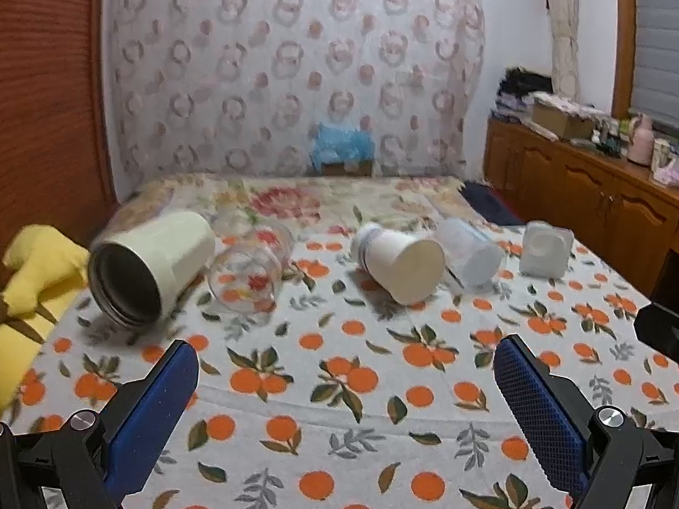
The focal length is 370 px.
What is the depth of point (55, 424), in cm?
18.8
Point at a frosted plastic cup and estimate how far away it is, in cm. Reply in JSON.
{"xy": [406, 263], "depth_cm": 34.0}
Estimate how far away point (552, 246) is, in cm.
40.3
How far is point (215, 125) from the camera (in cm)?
205.6
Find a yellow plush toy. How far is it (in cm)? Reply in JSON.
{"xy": [48, 266], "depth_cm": 45.9}
